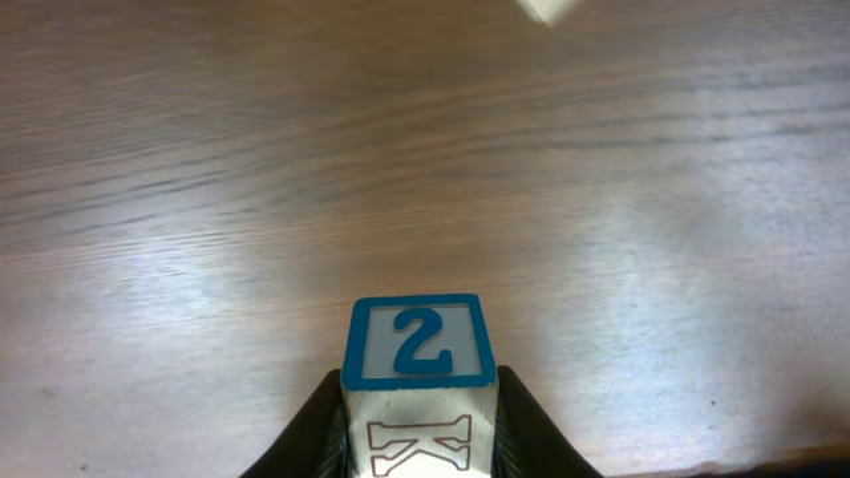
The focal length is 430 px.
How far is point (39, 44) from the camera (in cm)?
14.5
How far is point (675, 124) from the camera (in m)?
0.171
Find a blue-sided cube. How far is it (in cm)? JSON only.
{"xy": [417, 347], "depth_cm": 8.8}
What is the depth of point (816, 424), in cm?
31.4
